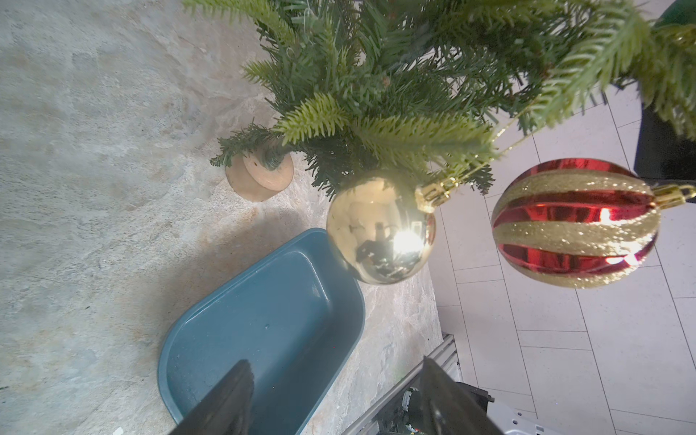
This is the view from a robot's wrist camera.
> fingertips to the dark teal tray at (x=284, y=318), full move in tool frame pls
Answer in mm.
Left by 75 mm, down by 165 mm, forward by 183 mm
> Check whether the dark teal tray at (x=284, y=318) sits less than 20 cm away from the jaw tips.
No
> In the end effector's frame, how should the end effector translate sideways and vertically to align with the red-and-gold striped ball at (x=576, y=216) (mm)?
Right by 133 mm, up by 33 mm
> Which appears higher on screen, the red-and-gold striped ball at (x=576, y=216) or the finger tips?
The red-and-gold striped ball at (x=576, y=216)
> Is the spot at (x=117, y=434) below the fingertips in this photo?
Yes
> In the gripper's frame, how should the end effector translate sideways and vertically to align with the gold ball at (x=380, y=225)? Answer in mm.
Right by 19 mm, up by 38 mm
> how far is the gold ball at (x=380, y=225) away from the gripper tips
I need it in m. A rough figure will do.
Roughly 0.06 m
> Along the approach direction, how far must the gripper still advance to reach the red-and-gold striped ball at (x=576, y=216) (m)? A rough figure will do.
Roughly 0.06 m
